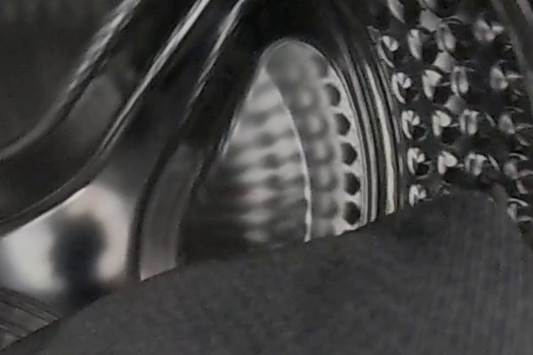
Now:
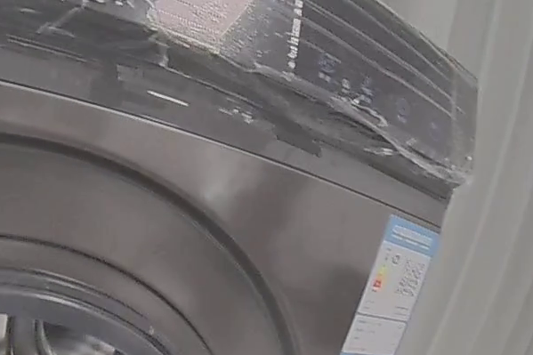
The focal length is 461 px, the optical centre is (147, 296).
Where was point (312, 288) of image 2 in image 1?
out of view
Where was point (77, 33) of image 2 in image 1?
out of view
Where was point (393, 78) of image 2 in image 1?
out of view
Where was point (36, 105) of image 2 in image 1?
out of view
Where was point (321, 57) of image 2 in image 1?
out of view
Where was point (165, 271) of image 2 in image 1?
out of view
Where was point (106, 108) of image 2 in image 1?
out of view
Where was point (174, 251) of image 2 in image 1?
out of view
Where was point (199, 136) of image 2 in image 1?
out of view
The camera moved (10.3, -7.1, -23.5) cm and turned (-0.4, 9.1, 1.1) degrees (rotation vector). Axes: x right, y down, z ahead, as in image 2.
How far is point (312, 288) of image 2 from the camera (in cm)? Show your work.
Same point in image 1: out of view, so can't triangulate
Depth ≈ 28.5 cm
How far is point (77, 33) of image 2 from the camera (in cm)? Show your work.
Same point in image 1: out of view, so can't triangulate
Depth ≈ 18.4 cm
